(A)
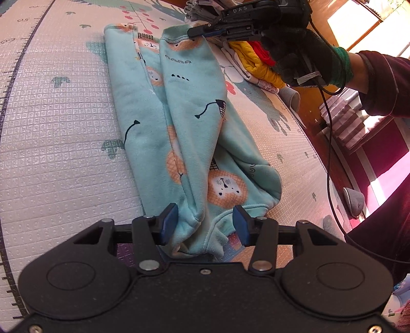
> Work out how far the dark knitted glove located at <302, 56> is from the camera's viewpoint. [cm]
22.7
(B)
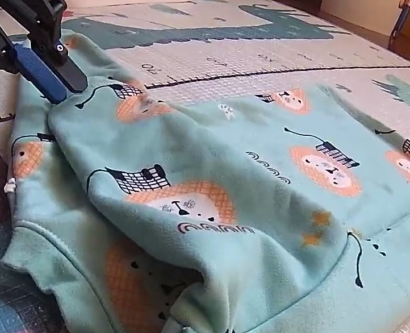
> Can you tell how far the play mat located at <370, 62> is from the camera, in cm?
78.4
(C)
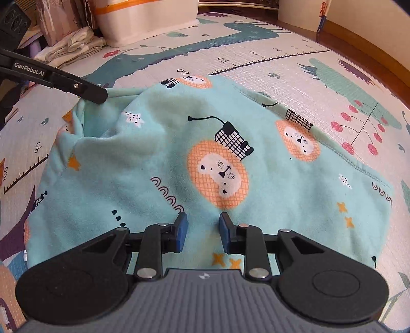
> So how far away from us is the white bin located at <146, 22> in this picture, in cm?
47.9
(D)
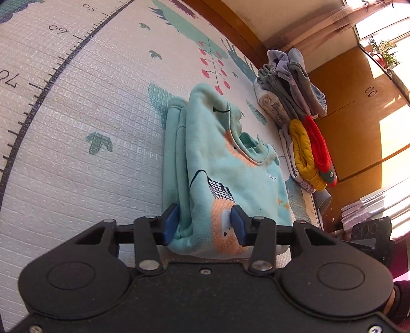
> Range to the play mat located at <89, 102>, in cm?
15.1
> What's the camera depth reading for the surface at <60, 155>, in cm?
11.5
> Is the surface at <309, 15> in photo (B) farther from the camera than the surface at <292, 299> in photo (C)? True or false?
True.
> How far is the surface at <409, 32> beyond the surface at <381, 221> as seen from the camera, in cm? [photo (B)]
120.2
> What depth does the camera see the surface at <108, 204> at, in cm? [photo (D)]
13.2
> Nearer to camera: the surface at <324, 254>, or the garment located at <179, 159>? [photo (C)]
surface at <324, 254>
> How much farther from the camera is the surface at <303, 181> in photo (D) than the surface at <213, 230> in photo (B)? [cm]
34.1
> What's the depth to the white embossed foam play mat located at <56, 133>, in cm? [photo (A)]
13.6
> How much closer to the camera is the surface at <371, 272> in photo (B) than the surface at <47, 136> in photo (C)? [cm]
4.7
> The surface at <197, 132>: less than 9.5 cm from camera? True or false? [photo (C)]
False.
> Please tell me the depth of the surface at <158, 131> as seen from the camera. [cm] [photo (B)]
29.6
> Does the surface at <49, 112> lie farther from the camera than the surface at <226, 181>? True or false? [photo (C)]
True.
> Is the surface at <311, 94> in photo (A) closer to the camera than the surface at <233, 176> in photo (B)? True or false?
False.
